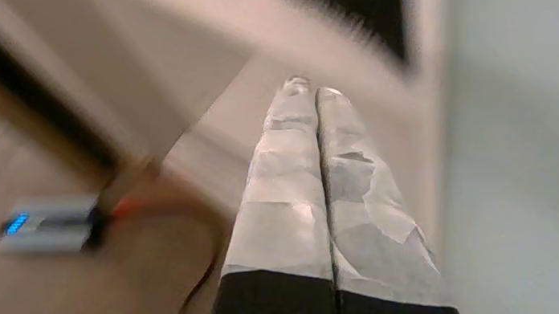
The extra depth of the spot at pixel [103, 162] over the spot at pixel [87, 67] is 13.7in.
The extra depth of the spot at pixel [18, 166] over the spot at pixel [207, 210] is 7.1in.
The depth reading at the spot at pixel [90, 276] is 42.2in.
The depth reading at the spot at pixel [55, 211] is 43.4in.
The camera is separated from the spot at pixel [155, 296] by 40.1in.
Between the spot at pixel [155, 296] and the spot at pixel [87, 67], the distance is 18.5in.
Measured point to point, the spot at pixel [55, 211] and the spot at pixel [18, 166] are 9.6in apart.
